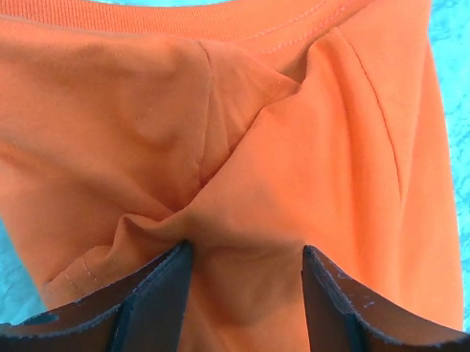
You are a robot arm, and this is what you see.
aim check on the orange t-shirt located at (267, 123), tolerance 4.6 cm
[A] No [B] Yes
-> [B]
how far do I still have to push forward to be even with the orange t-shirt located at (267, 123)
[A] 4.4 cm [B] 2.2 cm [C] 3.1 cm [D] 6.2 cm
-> [A]
